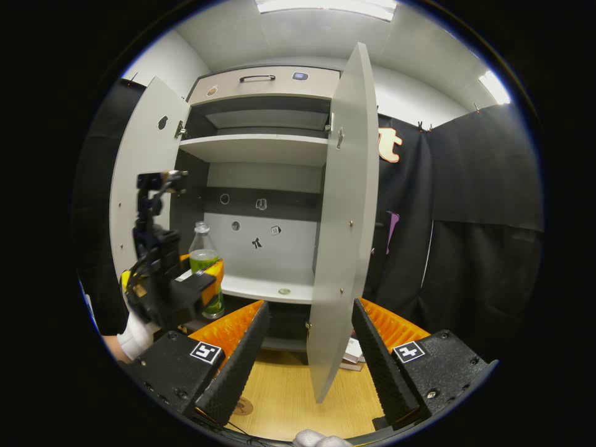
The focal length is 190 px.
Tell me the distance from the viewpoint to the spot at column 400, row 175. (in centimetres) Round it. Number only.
102
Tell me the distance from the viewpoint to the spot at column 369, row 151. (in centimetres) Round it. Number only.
19
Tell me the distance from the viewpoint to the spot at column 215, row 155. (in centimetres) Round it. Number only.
56
